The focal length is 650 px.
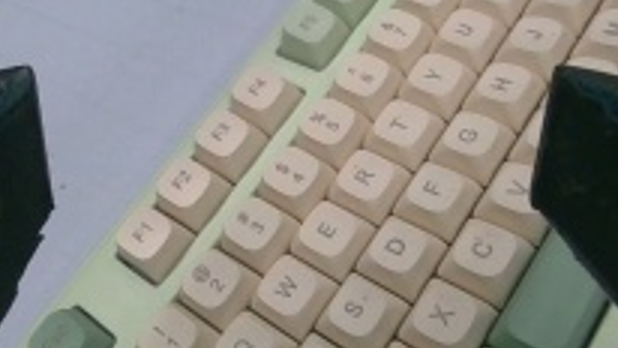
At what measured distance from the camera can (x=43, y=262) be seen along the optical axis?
0.243 meters

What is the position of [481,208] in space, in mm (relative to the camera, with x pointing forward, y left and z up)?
(172, -44, -9)

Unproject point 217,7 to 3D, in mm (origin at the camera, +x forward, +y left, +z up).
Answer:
(292, 42, 76)

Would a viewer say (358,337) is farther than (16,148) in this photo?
Yes

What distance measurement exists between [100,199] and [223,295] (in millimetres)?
101

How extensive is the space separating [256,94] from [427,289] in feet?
0.261

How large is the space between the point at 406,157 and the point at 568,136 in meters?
0.088

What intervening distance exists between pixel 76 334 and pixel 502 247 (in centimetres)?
11.4

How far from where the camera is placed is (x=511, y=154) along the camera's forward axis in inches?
7.03

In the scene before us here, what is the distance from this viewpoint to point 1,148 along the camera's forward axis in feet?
0.278

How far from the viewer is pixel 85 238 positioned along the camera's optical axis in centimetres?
24.4

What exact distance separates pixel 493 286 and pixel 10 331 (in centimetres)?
17.1

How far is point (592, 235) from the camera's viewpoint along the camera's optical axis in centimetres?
9.4

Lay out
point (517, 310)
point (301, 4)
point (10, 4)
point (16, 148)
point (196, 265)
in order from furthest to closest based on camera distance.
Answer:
1. point (10, 4)
2. point (301, 4)
3. point (196, 265)
4. point (517, 310)
5. point (16, 148)

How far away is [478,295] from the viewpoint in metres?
0.162

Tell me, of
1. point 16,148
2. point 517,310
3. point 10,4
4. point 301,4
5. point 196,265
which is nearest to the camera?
point 16,148

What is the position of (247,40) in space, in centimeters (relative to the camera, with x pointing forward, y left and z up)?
(27.5, 2.7, 5.7)

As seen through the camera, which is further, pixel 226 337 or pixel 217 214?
pixel 217 214

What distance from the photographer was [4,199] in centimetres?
8.6

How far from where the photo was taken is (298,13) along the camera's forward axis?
21.3 cm

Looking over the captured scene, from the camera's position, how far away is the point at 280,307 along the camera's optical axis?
0.169 meters

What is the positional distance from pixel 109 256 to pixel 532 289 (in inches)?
4.70

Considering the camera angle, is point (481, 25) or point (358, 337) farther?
point (481, 25)
